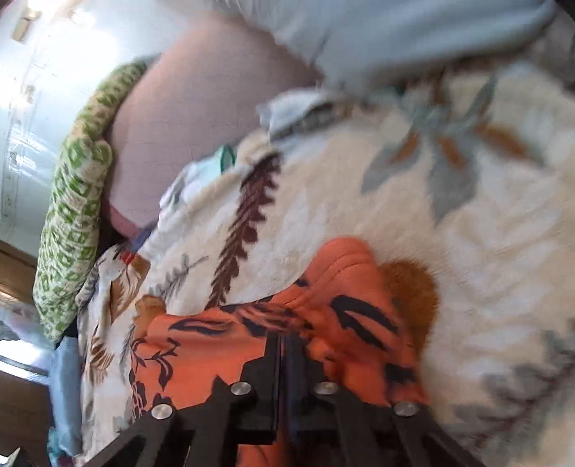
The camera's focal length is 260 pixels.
lens-to-spot at pixel column 398, row 255 distance - 15.5 cm.
the spot at pixel column 117, row 203 z distance from camera - 41.3 cm.
depth margin the spot at pixel column 404, row 362 over the spot at pixel column 424, row 417 - 4.2 cm.
the spot at pixel column 457, row 276 vs the spot at pixel column 178, row 353 farther - The spot at pixel column 178, row 353.
measured depth of the spot at pixel column 484, row 261 - 11.7 cm.
real distance the spot at pixel column 178, row 353 to the spot at pixel column 398, row 255 - 16.8 cm.
